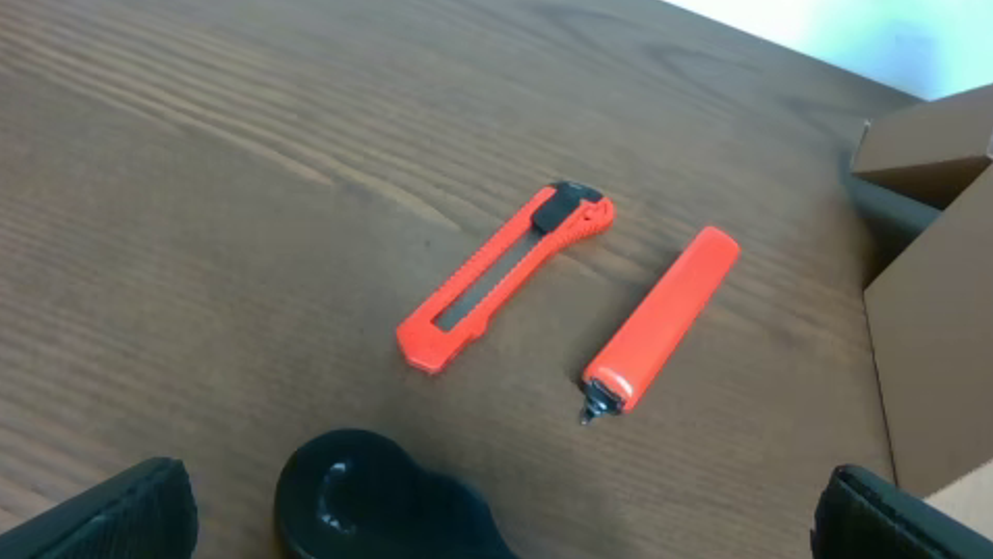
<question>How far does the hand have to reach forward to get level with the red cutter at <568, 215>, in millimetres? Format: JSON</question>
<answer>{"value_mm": 231}</answer>
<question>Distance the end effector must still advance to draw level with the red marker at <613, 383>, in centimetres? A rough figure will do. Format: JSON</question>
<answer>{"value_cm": 14}</answer>
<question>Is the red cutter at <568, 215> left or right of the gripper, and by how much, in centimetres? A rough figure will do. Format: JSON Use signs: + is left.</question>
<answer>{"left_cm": -3}</answer>
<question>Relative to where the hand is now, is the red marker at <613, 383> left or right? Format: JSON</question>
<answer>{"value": "right"}</answer>
